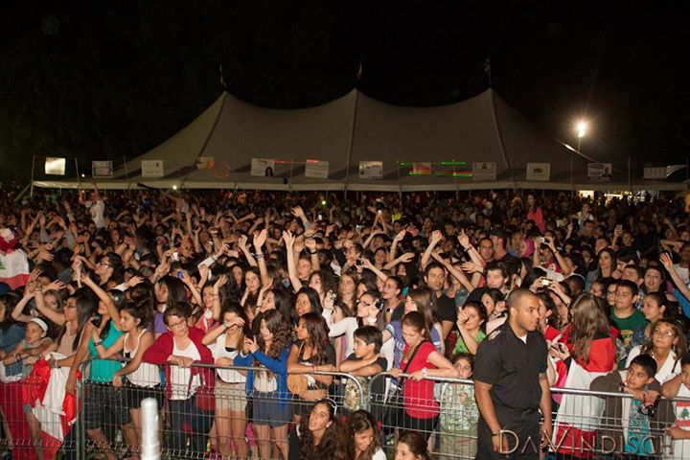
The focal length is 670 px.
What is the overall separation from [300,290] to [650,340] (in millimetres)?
2806

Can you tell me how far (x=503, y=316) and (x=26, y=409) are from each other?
4012mm

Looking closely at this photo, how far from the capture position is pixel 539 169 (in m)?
19.1

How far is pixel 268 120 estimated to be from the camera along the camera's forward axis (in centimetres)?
2259

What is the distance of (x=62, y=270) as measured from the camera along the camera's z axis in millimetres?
8703

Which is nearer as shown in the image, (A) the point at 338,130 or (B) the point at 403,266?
(B) the point at 403,266

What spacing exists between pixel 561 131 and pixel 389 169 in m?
33.7

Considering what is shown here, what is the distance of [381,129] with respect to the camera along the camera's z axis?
21234 millimetres

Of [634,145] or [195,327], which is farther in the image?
[634,145]

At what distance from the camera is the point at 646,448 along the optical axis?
4.40 meters

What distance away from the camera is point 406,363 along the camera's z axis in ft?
16.1

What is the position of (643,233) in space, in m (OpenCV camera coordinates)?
(5.44, 0.06, 12.28)

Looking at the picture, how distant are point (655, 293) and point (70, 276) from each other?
22.1 feet

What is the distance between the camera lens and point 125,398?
17.3 ft

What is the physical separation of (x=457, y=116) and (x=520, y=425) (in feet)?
61.3

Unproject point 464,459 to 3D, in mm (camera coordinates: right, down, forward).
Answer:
(835, 1606, 4715)

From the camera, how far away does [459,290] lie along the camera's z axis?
7.62 m

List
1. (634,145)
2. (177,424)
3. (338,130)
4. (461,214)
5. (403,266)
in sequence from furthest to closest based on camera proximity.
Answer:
(634,145), (338,130), (461,214), (403,266), (177,424)

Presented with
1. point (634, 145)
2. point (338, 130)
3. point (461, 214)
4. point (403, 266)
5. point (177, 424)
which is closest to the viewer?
point (177, 424)

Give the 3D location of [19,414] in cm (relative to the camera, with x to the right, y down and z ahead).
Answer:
(-265, 150, 550)

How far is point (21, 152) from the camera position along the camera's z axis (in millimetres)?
41406

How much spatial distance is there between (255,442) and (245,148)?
1694 centimetres
